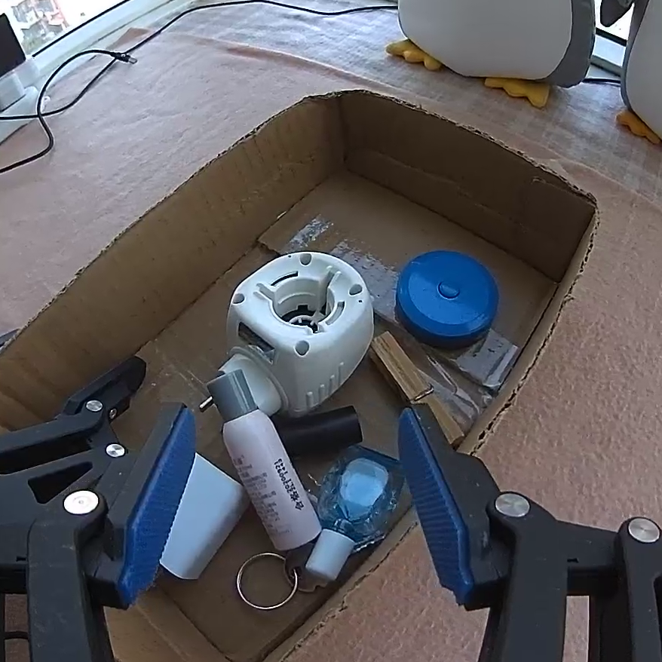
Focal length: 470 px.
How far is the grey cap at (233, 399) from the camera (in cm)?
17.8
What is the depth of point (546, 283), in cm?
22.4
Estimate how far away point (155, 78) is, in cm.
42.1
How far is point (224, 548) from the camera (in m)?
0.175
